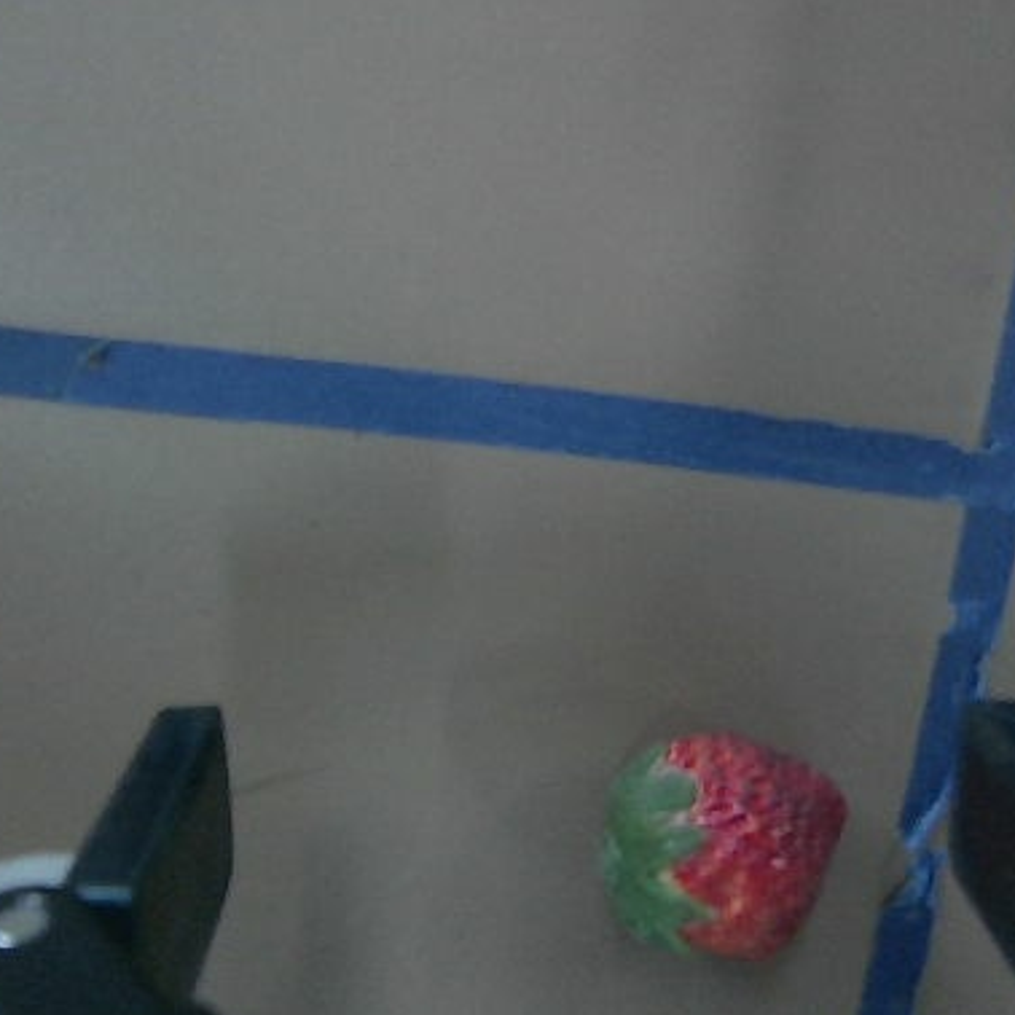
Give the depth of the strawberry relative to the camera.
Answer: About 179 mm.
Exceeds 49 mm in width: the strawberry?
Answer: no
